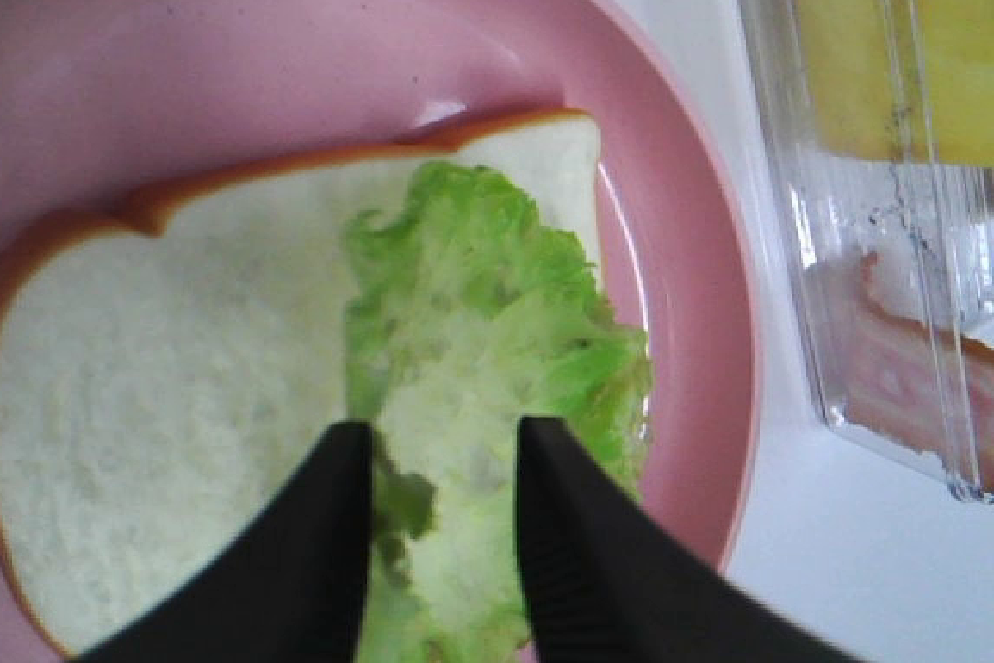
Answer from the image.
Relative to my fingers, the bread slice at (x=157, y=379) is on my left.
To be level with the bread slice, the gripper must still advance 33 millimeters.
